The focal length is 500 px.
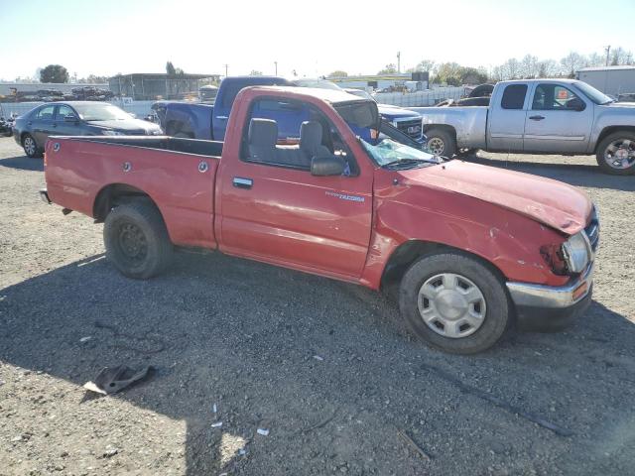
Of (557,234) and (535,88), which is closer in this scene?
(557,234)

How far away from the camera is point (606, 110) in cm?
991

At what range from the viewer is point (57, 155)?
200 inches

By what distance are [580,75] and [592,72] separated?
2.65 feet

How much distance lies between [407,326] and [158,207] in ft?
8.43

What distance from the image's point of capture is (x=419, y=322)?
3658 millimetres

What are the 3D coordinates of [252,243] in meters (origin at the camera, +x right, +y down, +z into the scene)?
(-0.56, 0.05, 4.25)

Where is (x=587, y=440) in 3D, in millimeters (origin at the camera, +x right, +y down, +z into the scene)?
(1479, 1110, 2719)

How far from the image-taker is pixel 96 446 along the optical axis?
2.72 meters

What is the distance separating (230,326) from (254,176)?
49.3 inches

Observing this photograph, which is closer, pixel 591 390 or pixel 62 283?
pixel 591 390

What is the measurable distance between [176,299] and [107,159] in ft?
5.08

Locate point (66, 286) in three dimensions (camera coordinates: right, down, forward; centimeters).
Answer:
(-248, 48, 492)

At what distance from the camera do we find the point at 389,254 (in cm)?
367

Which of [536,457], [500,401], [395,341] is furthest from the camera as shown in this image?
[395,341]

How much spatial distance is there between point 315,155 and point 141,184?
69.5 inches

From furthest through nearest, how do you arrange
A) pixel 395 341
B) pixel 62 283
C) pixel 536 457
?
1. pixel 62 283
2. pixel 395 341
3. pixel 536 457

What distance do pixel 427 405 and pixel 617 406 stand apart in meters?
1.15

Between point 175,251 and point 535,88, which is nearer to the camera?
point 175,251

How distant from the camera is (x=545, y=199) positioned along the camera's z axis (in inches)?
145

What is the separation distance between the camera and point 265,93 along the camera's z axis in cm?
419

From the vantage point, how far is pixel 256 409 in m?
3.02

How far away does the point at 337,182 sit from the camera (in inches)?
149
